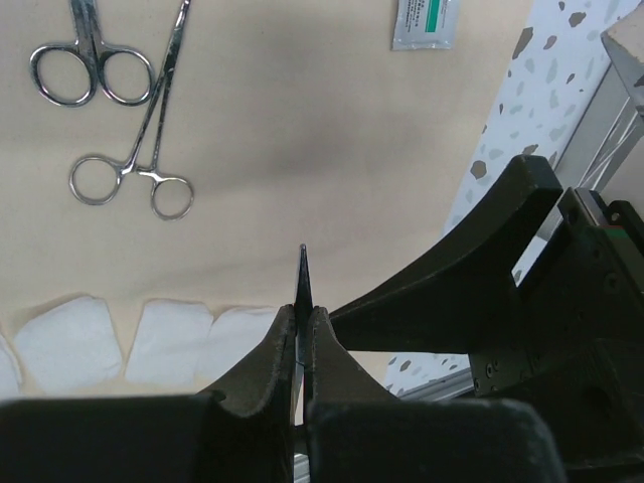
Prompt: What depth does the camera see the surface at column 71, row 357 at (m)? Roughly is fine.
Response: 0.25 meters

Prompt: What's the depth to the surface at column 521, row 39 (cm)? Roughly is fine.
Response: 30 centimeters

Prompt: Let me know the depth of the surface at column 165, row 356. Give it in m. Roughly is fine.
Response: 0.28 meters

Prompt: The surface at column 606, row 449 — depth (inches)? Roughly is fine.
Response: 3 inches

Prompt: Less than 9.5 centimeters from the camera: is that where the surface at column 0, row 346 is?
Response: no

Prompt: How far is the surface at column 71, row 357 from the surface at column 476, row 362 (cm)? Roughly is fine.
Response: 24 centimeters

